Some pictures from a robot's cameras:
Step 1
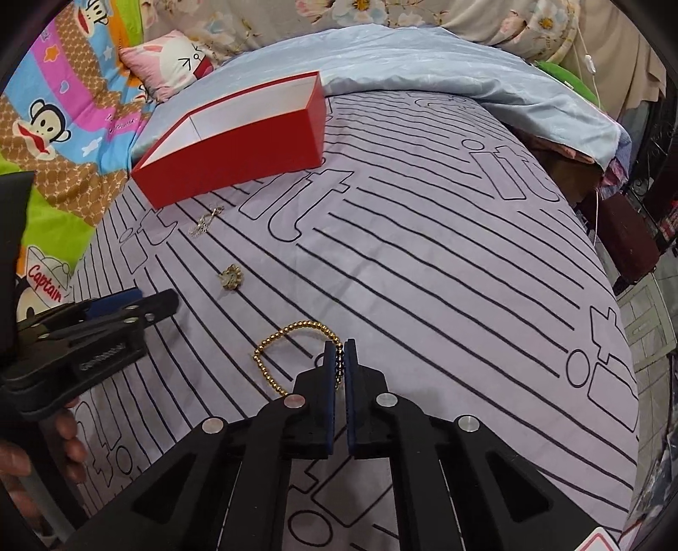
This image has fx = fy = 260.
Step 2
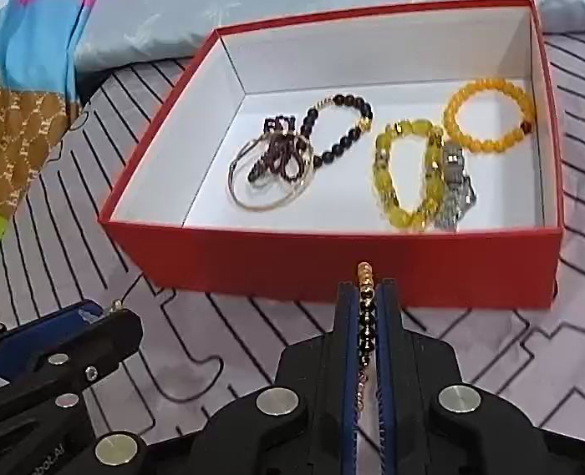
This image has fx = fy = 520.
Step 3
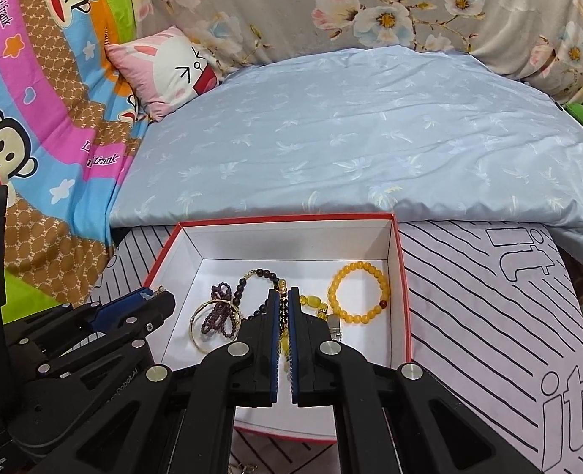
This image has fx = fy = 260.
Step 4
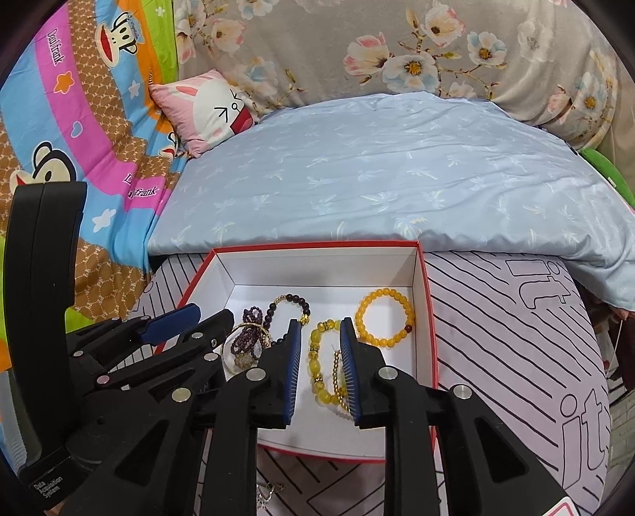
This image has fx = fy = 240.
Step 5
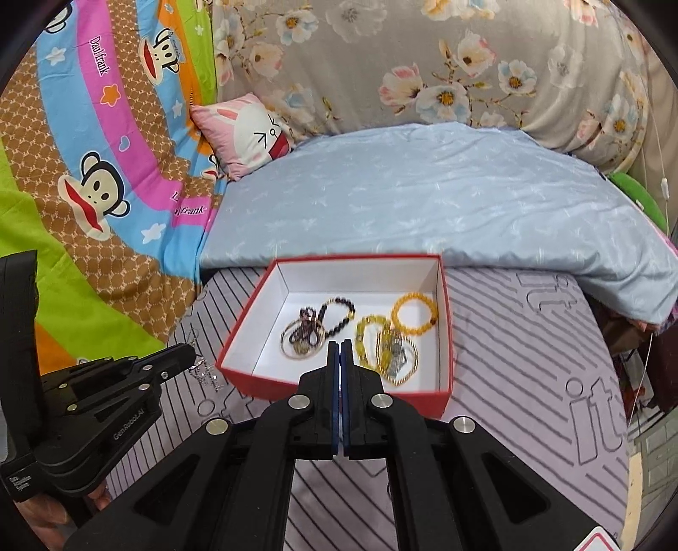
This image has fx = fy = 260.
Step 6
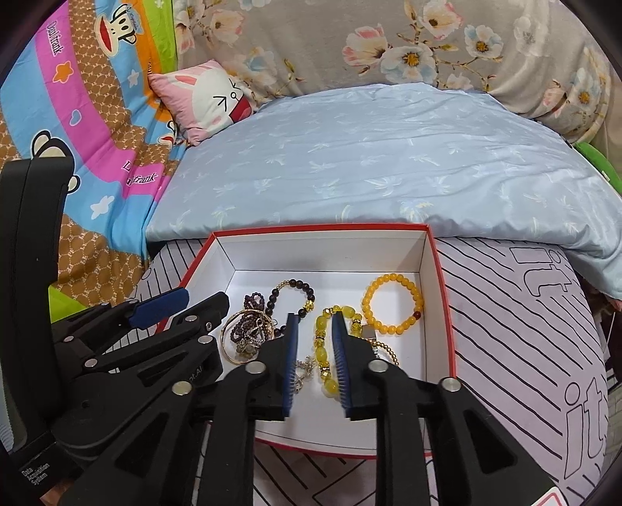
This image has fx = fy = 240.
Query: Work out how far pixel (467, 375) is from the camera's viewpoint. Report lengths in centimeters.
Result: Approx. 15.6 centimetres.
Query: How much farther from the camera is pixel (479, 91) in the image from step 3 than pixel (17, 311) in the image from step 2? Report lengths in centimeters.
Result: 15.4 centimetres.
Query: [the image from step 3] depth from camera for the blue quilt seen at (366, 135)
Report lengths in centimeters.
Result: Approx. 38.2 centimetres.
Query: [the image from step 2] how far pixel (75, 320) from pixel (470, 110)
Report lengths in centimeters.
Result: Approx. 26.5 centimetres.
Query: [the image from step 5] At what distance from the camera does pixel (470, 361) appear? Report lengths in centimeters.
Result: Approx. 25.9 centimetres.
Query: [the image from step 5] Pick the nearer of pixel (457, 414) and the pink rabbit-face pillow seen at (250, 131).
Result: Pixel (457, 414).
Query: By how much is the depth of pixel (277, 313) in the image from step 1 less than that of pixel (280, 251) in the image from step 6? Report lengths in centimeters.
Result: 8.7 centimetres.
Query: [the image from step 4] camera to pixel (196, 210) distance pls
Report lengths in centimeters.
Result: Approx. 41.2 centimetres.
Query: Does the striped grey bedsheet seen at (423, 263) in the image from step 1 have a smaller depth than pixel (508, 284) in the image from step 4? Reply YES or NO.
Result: YES.
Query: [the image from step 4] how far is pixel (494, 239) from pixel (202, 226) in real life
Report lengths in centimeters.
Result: Approx. 42.7 centimetres.
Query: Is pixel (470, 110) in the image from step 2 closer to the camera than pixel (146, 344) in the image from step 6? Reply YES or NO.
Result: NO.
